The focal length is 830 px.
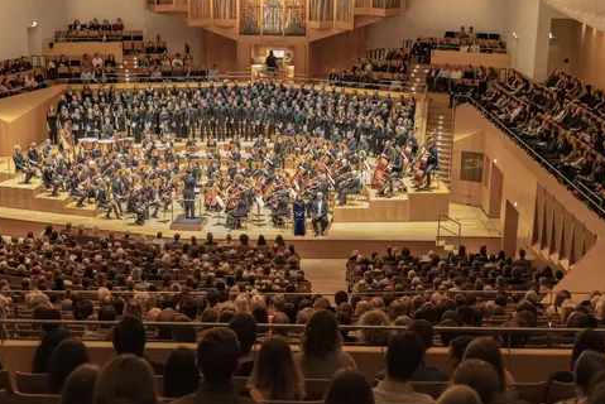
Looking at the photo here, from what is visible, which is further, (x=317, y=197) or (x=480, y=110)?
(x=480, y=110)

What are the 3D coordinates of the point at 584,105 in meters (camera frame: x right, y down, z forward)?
(5.32, -1.83, 15.92)

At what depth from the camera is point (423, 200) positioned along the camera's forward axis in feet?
56.9

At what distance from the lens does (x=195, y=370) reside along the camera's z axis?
3.36 metres

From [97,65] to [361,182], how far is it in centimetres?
998

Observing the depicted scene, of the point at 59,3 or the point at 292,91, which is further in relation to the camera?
the point at 59,3

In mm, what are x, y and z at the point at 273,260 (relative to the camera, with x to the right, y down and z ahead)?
(-411, 829, 11779)

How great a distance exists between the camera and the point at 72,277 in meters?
9.46

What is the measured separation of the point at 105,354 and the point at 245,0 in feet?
72.8

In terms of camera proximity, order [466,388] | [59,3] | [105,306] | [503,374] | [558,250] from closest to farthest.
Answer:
[466,388], [503,374], [105,306], [558,250], [59,3]

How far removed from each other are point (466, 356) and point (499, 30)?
77.2ft

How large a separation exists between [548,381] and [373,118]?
16.1m

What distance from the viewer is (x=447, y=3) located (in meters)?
26.1

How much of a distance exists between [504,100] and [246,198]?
6423 millimetres

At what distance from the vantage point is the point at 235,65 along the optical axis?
93.5 feet

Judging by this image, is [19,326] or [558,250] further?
[558,250]

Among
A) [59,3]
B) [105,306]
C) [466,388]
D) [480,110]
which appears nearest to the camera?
[466,388]

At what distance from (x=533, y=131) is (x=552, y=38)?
7691mm

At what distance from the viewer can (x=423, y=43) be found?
80.0 feet

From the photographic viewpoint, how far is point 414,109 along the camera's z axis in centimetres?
2098

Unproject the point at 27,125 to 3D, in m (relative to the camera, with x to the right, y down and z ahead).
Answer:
(-7.01, -1.94, 20.99)

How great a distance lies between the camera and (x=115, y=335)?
3710 mm

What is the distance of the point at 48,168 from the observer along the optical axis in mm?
17745
